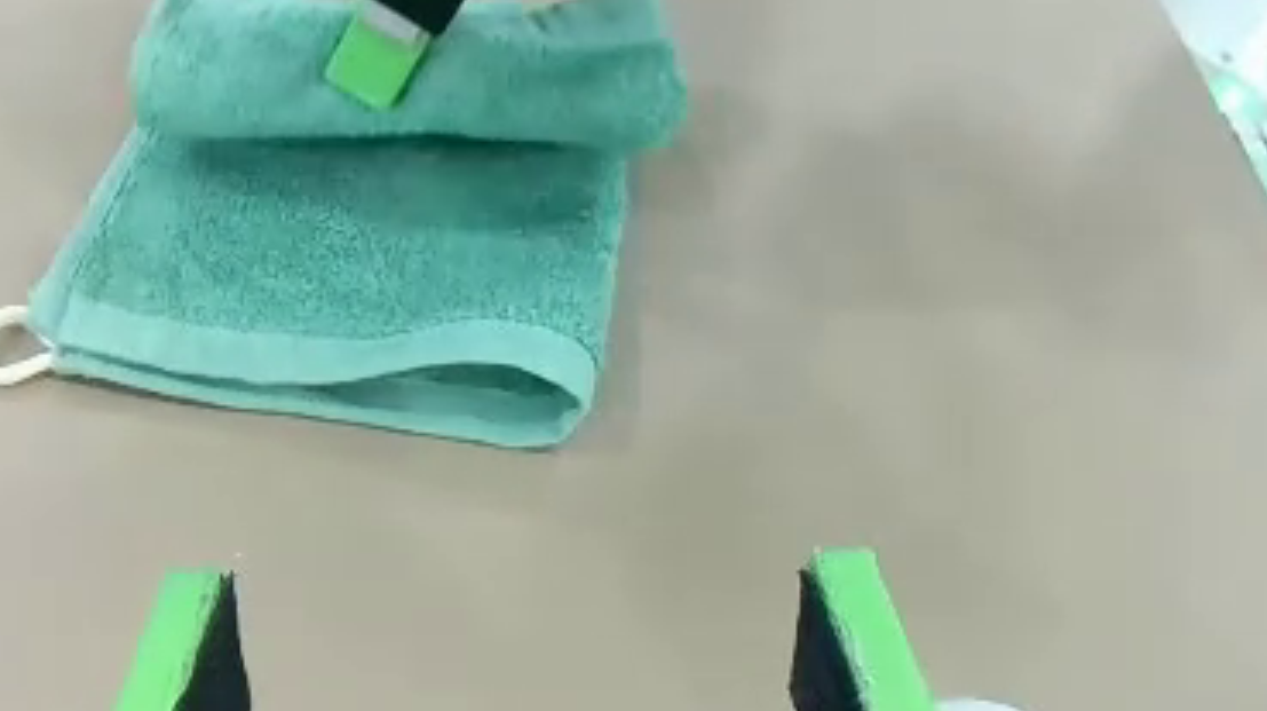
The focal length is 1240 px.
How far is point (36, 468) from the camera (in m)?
0.34
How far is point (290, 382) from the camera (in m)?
0.37
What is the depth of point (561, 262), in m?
0.41
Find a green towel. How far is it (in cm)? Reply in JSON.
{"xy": [369, 180], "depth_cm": 42.9}
